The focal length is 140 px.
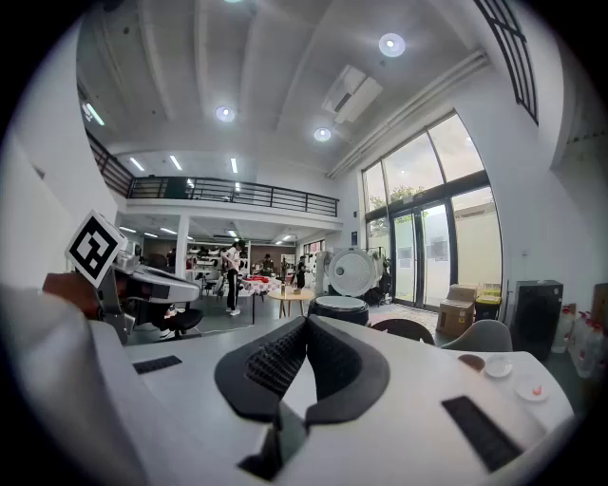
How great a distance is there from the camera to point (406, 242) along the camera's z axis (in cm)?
353.1

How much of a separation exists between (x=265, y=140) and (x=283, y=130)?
0.833 metres

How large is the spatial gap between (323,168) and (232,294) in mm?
6231

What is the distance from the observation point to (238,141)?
4.647 metres

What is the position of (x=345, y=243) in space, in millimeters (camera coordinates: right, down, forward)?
(1604, -212, 5743)

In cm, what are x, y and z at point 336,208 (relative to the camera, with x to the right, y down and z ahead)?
(141.1, -184.6, 637.0)

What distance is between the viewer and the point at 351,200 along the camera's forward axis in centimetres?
543.8

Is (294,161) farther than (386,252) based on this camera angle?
Yes

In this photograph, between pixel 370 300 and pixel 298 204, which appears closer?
pixel 370 300

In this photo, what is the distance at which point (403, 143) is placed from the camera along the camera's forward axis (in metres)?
3.413

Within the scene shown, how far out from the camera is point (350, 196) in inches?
218.61

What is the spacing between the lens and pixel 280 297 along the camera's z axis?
176.3 centimetres

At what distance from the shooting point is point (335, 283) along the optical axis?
859 mm

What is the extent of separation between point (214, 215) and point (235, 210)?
0.768 meters

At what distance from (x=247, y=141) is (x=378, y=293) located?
7107mm

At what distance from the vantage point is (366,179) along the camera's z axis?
5.173 meters

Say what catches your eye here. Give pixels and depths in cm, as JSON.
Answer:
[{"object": "cooker", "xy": [341, 310], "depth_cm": 56.7}]

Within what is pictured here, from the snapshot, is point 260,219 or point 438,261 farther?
point 260,219
